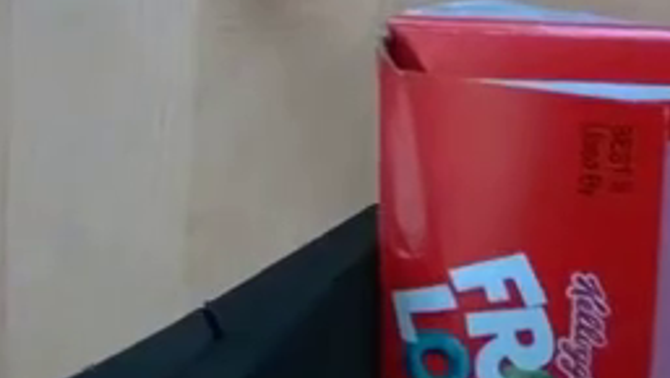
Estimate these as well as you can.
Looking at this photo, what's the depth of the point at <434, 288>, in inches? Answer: 3.4 inches
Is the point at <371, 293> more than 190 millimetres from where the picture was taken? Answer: no
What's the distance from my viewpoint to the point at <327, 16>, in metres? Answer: 0.210 metres
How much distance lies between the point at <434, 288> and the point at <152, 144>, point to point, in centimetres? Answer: 15.2 centimetres
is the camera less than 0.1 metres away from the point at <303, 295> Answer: yes
